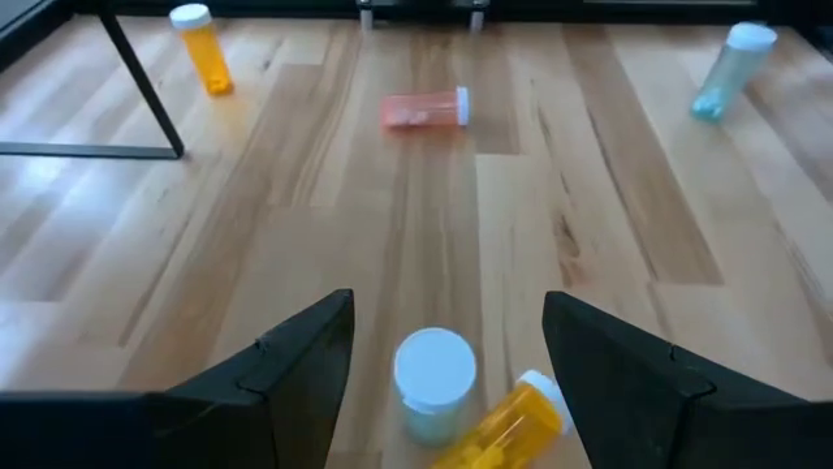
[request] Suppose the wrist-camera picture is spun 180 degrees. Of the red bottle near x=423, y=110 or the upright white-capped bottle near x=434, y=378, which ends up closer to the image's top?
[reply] the upright white-capped bottle
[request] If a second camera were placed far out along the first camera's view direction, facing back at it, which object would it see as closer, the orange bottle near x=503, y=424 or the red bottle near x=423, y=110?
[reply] the red bottle
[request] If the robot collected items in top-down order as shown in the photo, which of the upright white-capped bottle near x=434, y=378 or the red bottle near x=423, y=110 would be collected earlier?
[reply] the red bottle
